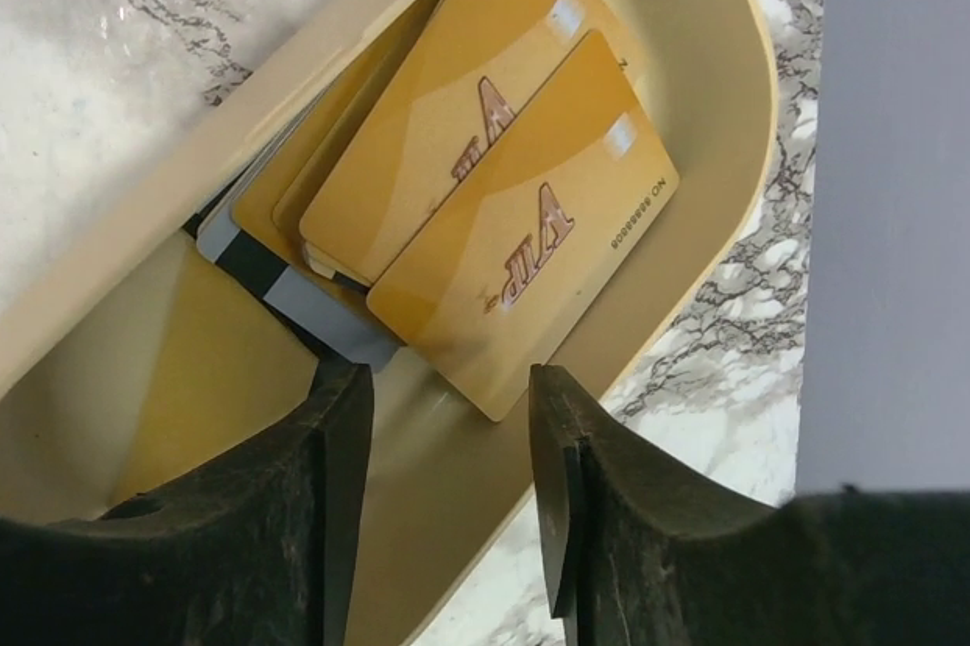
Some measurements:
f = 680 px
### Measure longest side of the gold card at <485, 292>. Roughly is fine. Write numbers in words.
Eight centimetres.

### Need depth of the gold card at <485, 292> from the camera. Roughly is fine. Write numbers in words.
Sixteen centimetres.

